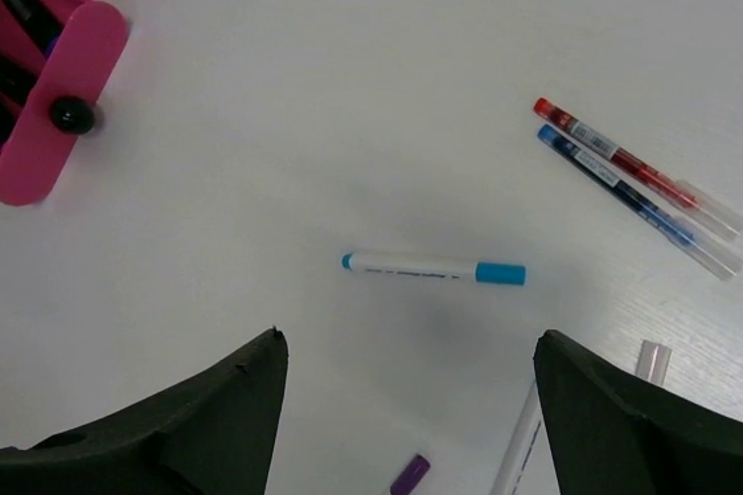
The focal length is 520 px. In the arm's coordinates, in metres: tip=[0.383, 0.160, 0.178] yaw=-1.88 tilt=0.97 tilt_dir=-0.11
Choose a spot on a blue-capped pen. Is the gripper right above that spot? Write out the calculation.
Blue-capped pen: pixel (680, 232)
Spot straight below the gripper: (499, 325)
Offset right in the picture ≈ 0.107 m
Offset up in the picture ≈ 0.053 m
Picture right, in the arm's axes = (cos(yaw), sin(yaw)) = (cos(-1.88), sin(-1.88)) = (-0.304, -0.953)
Picture up, in the arm's axes = (-sin(yaw), cos(yaw)) = (0.953, -0.304)
Move = offset right * picture right + offset up * picture up = 0.107 * (-0.304, -0.953) + 0.053 * (0.953, -0.304) = (0.018, -0.118) m
New position = tip + move = (0.383, 0.160) + (0.018, -0.118) = (0.401, 0.042) m
Length of the move = sqrt(0.018^2 + (-0.118)^2) = 0.119 m
Lined up (within 0.02 m)? 0.119 >= 0.02, so no
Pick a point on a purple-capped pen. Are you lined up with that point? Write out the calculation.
Purple-capped pen: pixel (418, 467)
Spot straight below the gripper: (499, 325)
Offset right in the picture ≈ -0.054 m
Offset up in the picture ≈ -0.092 m
Picture right, in the arm's axes = (cos(yaw), sin(yaw)) = (cos(-1.88), sin(-1.88)) = (-0.304, -0.953)
Picture up, in the arm's axes = (-sin(yaw), cos(yaw)) = (0.953, -0.304)
Move = offset right * picture right + offset up * picture up = -0.054 * (-0.304, -0.953) + (-0.092) * (0.953, -0.304) = (-0.071, 0.079) m
New position = tip + move = (0.383, 0.160) + (-0.071, 0.079) = (0.312, 0.239) m
Length of the move = sqrt((-0.071)^2 + 0.079^2) = 0.106 m
Lined up (within 0.02 m)? 0.106 >= 0.02, so no
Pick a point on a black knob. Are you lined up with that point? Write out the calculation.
Black knob: pixel (72, 114)
Spot straight below the gripper: (499, 325)
Offset right in the picture ≈ -0.321 m
Offset up in the picture ≈ 0.163 m
Picture right, in the arm's axes = (cos(yaw), sin(yaw)) = (cos(-1.88), sin(-1.88)) = (-0.304, -0.953)
Picture up, in the arm's axes = (-sin(yaw), cos(yaw)) = (0.953, -0.304)
Move = offset right * picture right + offset up * picture up = -0.321 * (-0.304, -0.953) + 0.163 * (0.953, -0.304) = (0.253, 0.256) m
New position = tip + move = (0.383, 0.160) + (0.253, 0.256) = (0.636, 0.416) m
Length of the move = sqrt(0.253^2 + 0.256^2) = 0.360 m
Lined up (within 0.02 m)? 0.360 >= 0.02, so no
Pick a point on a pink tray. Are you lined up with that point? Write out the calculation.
Pink tray: pixel (24, 170)
Spot straight below the gripper: (499, 325)
Offset right in the picture ≈ -0.369 m
Offset up in the picture ≈ 0.124 m
Picture right, in the arm's axes = (cos(yaw), sin(yaw)) = (cos(-1.88), sin(-1.88)) = (-0.304, -0.953)
Picture up, in the arm's axes = (-sin(yaw), cos(yaw)) = (0.953, -0.304)
Move = offset right * picture right + offset up * picture up = -0.369 * (-0.304, -0.953) + 0.124 * (0.953, -0.304) = (0.230, 0.314) m
New position = tip + move = (0.383, 0.160) + (0.230, 0.314) = (0.613, 0.474) m
Length of the move = sqrt(0.230^2 + 0.314^2) = 0.389 m
Lined up (within 0.02 m)? 0.389 >= 0.02, so no
